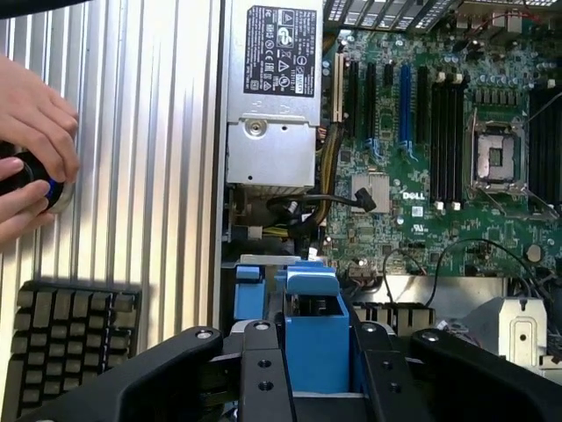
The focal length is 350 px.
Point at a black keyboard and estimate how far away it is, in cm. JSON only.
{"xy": [75, 333], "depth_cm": 36.1}
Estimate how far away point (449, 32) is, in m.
0.410
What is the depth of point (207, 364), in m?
0.097
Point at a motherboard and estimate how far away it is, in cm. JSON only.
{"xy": [435, 100], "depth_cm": 40.7}
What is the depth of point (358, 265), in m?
0.399
